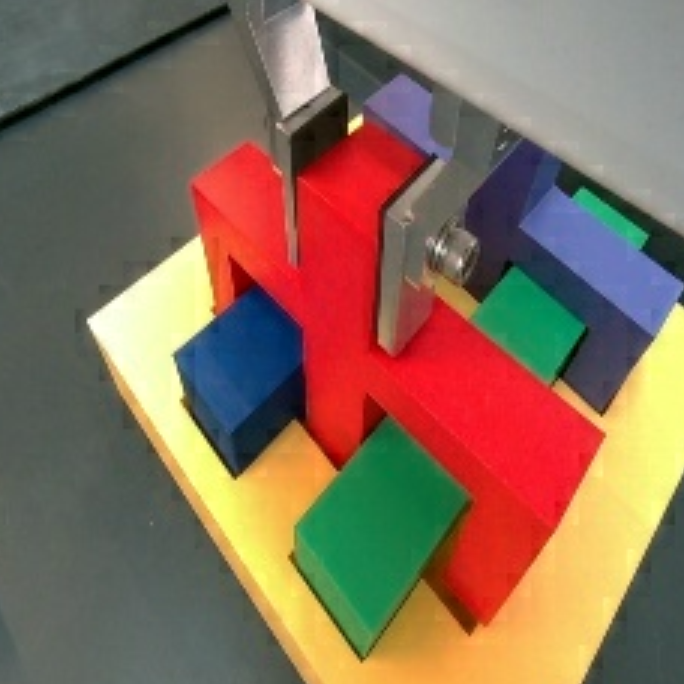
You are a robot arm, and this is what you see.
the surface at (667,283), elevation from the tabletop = 9.7 cm
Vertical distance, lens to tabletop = 23.4 cm
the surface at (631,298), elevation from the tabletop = 9.6 cm
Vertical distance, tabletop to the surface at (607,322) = 8.9 cm
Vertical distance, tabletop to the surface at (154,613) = 0.0 cm
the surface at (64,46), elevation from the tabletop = 2.1 cm
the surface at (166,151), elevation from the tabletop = 0.0 cm
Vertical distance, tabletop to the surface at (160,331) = 5.4 cm
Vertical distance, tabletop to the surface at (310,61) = 16.3 cm
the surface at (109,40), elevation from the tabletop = 1.5 cm
